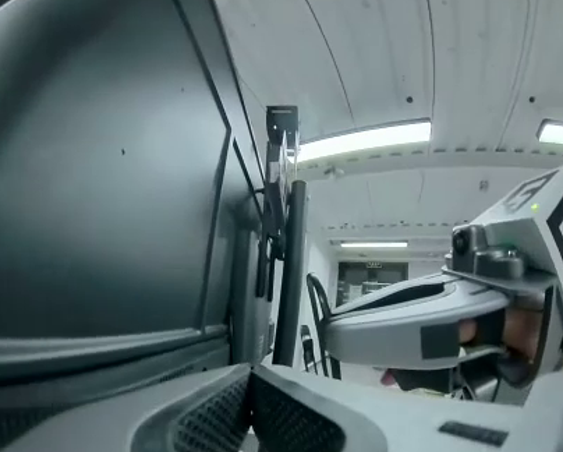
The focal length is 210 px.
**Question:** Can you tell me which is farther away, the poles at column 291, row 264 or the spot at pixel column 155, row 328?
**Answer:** the poles at column 291, row 264

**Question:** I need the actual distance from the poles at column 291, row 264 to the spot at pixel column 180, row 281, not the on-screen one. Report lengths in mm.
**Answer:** 331 mm

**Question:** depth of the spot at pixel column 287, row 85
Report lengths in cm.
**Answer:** 169.6 cm

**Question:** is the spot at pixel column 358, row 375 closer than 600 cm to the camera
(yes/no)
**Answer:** yes

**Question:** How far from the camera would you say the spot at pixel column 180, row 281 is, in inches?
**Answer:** 7.6 in

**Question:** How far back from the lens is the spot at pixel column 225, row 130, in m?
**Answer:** 0.332 m

